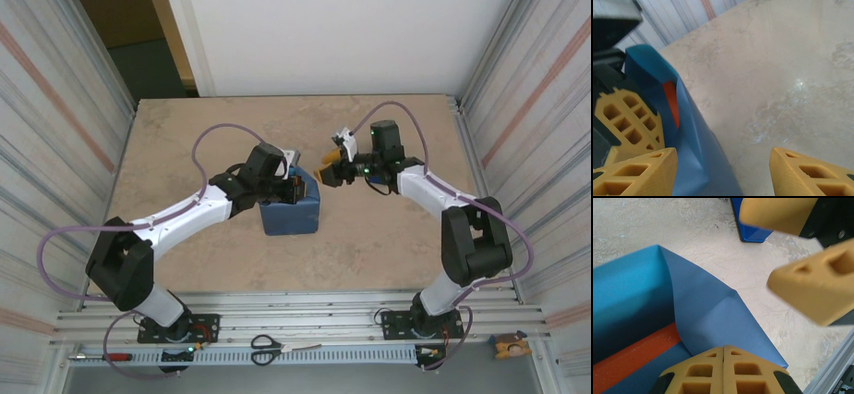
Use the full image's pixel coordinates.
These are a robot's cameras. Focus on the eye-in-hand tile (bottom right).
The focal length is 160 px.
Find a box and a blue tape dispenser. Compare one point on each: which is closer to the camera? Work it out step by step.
Box: at (634, 355), depth ≈ 9.0 cm
Blue tape dispenser: at (752, 232), depth ≈ 30.8 cm
Comparison: 9.0 < 30.8
Answer: box
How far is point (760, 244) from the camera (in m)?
0.355
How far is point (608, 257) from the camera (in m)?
0.210
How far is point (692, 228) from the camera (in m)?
0.280
